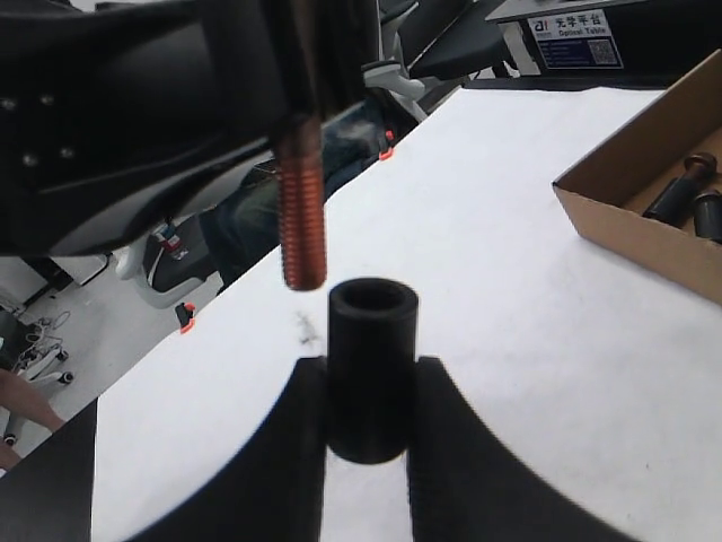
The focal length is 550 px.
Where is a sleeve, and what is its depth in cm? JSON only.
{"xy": [372, 340], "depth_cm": 10.0}
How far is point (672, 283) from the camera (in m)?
0.32
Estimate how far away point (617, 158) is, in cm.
38.3
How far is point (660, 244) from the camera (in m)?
0.30
